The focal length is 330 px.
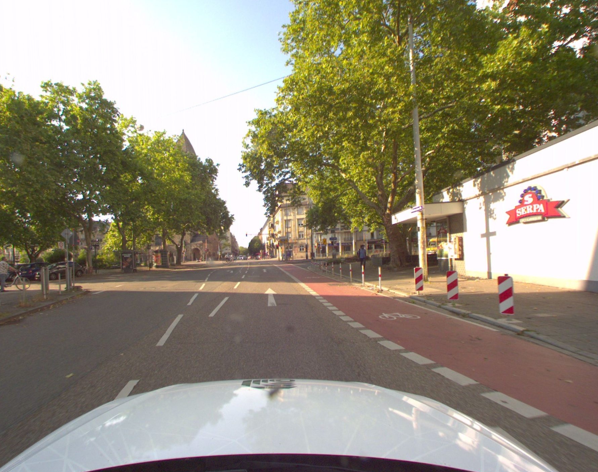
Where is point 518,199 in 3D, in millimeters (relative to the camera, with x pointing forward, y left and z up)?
(12634, -7642, 1229)

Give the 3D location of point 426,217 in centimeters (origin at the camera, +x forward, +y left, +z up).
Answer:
(1815, -657, 92)

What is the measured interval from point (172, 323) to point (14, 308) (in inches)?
256

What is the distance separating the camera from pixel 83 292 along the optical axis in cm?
1358

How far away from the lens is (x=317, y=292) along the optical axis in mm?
12459

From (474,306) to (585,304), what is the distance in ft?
7.12

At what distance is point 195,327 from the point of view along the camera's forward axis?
21.1 ft

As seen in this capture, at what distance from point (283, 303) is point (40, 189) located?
77.2 ft

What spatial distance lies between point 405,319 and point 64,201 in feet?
102

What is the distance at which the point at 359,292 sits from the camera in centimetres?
1236

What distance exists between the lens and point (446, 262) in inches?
721

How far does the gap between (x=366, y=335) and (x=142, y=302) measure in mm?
7590

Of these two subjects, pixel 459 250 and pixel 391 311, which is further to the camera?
pixel 459 250

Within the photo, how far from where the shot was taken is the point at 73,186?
2492 cm

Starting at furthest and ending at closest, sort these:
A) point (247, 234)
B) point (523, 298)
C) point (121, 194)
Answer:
point (247, 234) > point (121, 194) > point (523, 298)

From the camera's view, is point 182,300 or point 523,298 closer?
point 523,298

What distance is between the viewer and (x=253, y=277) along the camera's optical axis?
1995 cm

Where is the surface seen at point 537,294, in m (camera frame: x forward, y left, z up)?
(9.78, -6.53, -1.65)

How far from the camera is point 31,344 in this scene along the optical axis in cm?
524

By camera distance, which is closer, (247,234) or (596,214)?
(596,214)

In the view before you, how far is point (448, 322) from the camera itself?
7054 millimetres

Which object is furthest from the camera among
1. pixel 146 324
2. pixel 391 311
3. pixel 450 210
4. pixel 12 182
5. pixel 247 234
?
pixel 247 234

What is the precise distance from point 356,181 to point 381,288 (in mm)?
8421
